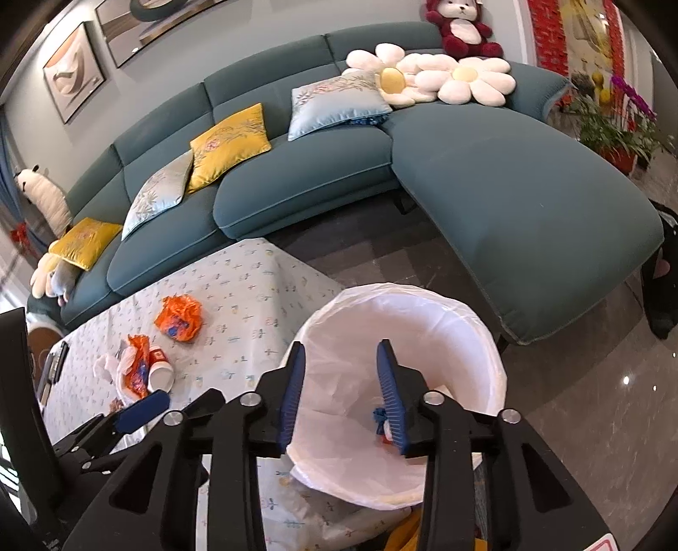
Operator: How far back from the lens is the spot at pixel 325,335? Report lengths in centimeters. Answer in a sentence.
Robot: The spot at pixel 325,335 appears at a camera distance of 33.1 cm.
Operator: Which is the closer of the two, the spot at pixel 535,407 or the spot at pixel 311,473? Answer in a sentence.
Robot: Comparing how far the spot at pixel 535,407 and the spot at pixel 311,473 are from the camera, the nearer is the spot at pixel 311,473.
Operator: How much distance separates the camera from the spot at pixel 263,98? Report lengths in centimeters. Answer in a sentence.
Robot: The scene depth at the spot at pixel 263,98 is 107.8 cm.
Operator: how about the spot at pixel 307,289, is it farther than 20 cm from the camera
Write 1 for yes and 0 for no.
Robot: 1
Operator: Give the 3D distance separating the spot at pixel 544,224 and the spot at pixel 307,289. Report lengths in centimeters. Answer in a sentence.
Robot: The spot at pixel 544,224 and the spot at pixel 307,289 are 51.8 cm apart.
Operator: How far away from the viewer does the spot at pixel 544,224 sit? Report lengths in centimeters. Tell me briefly.
Robot: The spot at pixel 544,224 sits 40.3 cm from the camera.
